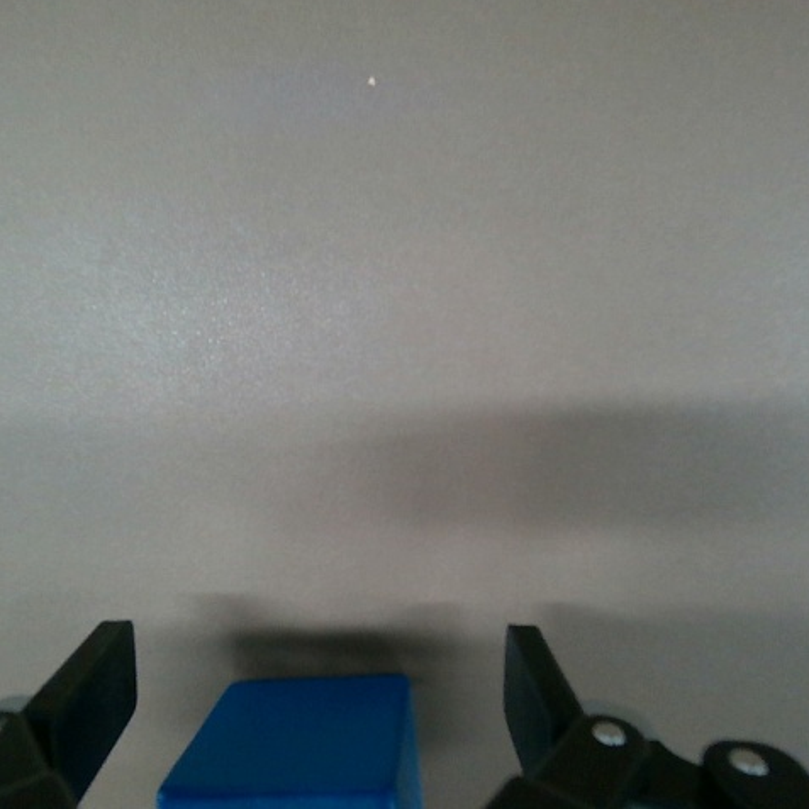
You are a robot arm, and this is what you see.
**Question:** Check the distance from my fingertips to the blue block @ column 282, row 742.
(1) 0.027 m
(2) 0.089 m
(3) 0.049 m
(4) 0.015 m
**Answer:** (1)

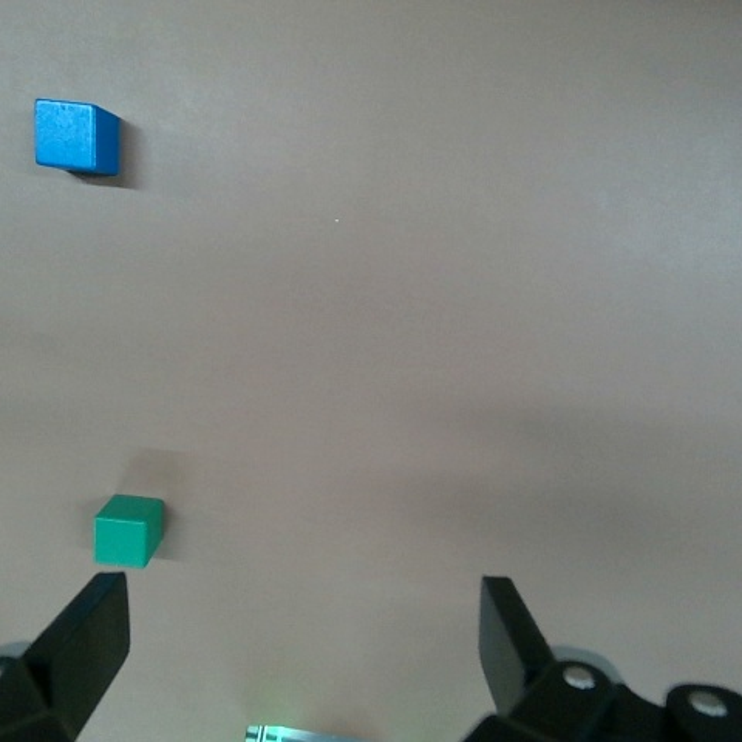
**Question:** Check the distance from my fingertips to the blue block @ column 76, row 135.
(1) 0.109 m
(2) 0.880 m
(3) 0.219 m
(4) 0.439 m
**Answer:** (4)

